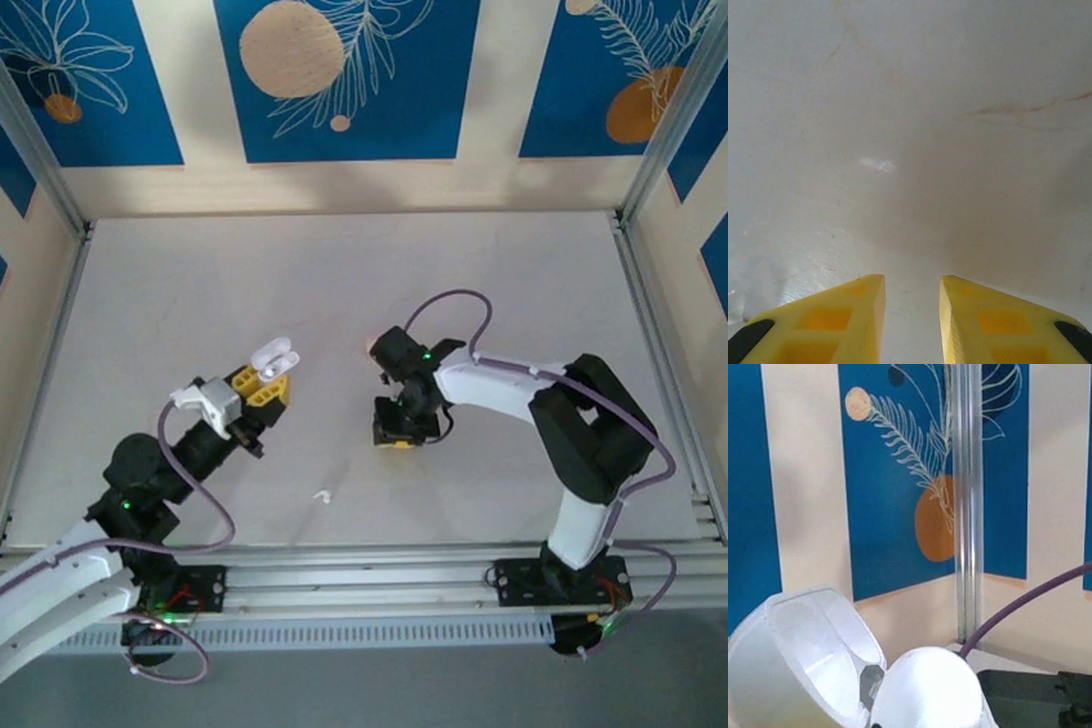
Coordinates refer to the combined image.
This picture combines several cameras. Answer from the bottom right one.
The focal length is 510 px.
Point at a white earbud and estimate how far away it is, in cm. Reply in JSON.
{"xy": [926, 703], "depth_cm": 6.9}
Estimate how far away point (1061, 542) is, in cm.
86.1
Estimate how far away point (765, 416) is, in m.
0.674
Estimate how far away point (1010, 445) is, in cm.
90.0
